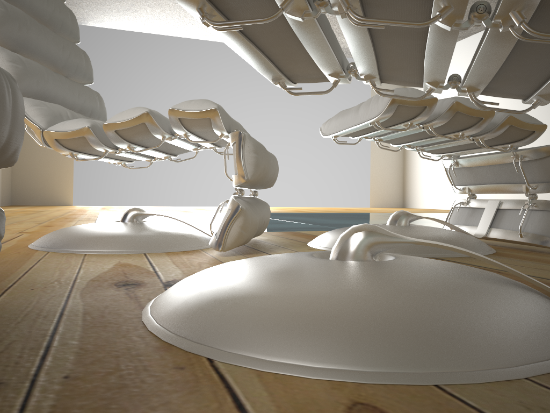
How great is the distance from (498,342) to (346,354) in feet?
0.45

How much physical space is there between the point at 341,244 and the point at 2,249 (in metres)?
1.00

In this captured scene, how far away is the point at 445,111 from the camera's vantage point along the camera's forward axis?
3.98 feet

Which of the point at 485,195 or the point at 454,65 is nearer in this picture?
the point at 485,195

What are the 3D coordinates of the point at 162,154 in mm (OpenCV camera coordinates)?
(-355, -118, 1502)

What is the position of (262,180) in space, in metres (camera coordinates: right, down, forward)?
(-0.03, -0.03, 1.31)

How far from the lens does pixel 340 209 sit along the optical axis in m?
6.35

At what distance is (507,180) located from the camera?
1.47 metres

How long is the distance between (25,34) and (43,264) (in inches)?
27.8

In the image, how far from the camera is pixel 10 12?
1263 mm

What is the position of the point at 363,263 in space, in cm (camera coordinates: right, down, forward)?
(11, 9, 57)

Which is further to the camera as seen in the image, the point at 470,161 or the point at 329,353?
the point at 470,161

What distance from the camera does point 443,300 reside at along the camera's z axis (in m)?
0.46

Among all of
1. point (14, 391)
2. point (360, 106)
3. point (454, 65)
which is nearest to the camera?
point (14, 391)

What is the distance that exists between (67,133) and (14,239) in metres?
0.57

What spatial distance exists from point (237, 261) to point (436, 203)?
710cm

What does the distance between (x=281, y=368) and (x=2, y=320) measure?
0.35m

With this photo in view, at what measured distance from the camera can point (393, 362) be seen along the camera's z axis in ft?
1.26

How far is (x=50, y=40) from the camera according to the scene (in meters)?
1.44

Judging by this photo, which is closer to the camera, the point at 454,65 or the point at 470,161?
the point at 470,161

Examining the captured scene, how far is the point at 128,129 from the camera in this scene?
3.86ft

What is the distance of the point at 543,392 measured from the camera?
0.36 m

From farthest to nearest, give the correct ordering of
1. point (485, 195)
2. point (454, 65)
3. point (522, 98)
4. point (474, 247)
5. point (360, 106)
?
point (454, 65) > point (485, 195) > point (360, 106) > point (474, 247) > point (522, 98)
